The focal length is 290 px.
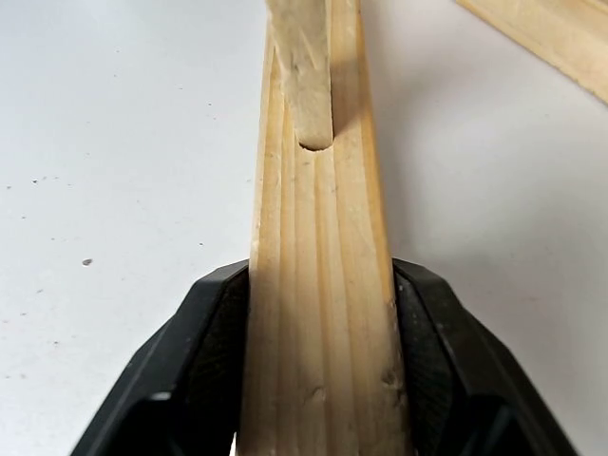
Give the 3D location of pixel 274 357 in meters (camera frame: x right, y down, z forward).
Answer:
(-0.010, 0.028, 0.073)

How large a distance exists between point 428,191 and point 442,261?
0.03 metres

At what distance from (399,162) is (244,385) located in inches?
4.18

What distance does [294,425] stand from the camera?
0.220 feet

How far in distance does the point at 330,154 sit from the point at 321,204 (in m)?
0.02

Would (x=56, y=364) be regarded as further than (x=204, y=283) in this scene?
Yes

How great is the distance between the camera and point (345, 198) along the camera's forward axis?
89mm

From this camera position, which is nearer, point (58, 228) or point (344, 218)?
point (344, 218)

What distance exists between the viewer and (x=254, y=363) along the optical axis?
0.07 meters

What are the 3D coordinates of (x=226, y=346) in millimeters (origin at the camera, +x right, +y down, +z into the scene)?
(-20, 23, 67)

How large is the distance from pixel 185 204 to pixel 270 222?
0.06m

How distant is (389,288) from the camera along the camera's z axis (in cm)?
7.6

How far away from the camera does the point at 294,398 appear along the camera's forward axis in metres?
0.07

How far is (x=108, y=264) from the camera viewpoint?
116mm

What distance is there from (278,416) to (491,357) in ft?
0.16

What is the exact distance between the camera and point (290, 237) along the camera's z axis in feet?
0.28

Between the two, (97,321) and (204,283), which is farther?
(97,321)

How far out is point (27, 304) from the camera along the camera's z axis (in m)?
0.11

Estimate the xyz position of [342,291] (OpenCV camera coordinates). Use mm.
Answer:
(8, 12, 77)

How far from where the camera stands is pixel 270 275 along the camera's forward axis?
0.272 feet

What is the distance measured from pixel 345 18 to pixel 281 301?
12.6 centimetres
